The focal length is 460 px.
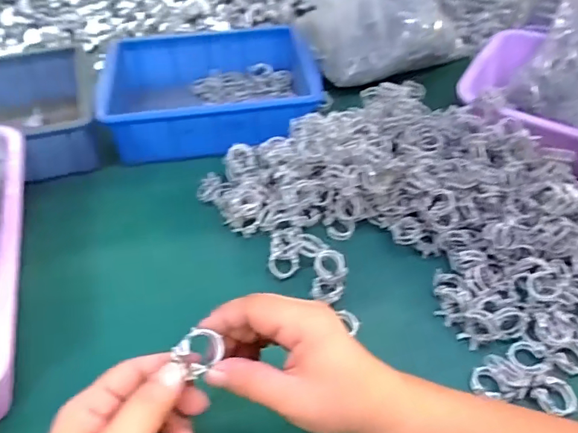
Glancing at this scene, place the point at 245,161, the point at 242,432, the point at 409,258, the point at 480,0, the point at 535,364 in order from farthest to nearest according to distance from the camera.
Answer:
the point at 480,0 → the point at 245,161 → the point at 409,258 → the point at 535,364 → the point at 242,432

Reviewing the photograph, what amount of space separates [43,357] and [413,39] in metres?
0.536

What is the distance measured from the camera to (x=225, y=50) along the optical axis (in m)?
0.616

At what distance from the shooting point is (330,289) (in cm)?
41.5

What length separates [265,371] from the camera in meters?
0.271

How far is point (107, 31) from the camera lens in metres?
0.721

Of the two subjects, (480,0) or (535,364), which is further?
(480,0)

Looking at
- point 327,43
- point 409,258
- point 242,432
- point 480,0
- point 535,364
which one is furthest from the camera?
point 480,0

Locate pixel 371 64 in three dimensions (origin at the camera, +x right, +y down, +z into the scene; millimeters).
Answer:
(105, -191, 584)

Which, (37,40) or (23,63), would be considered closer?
(23,63)

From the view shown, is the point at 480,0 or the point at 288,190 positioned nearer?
the point at 288,190

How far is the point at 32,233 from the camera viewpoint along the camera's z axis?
1.493 ft

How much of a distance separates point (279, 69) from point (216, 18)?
0.459ft

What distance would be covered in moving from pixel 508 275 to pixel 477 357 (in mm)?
89

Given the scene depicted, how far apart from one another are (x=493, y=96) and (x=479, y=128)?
3.4 centimetres

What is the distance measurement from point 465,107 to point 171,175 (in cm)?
33.3

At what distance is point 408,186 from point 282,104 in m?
0.172

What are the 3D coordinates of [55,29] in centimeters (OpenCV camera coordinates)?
(-35.2, -28.2, 69.8)

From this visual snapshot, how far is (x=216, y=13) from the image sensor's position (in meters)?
0.687

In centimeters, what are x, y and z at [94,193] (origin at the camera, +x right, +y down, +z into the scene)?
(-21.7, -2.5, 51.7)

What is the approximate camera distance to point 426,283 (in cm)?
41.5

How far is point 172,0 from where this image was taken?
0.713 meters

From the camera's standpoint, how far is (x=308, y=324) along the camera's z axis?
0.264 m
